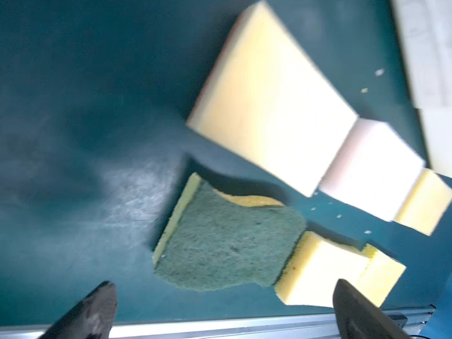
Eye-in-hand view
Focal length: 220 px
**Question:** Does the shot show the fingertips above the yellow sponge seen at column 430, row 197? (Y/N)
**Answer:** N

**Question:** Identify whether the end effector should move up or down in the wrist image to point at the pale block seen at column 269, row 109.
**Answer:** Up

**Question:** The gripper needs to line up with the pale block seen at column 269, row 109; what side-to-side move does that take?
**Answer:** Right 2.8 cm

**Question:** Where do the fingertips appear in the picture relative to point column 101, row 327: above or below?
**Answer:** Above

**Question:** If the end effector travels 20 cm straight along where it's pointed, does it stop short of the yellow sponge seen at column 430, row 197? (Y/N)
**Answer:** N

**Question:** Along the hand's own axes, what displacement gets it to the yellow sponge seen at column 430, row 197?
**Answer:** Right 26.3 cm / down 7.8 cm / forward 16.4 cm

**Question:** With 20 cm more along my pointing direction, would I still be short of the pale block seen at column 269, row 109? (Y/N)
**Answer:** N

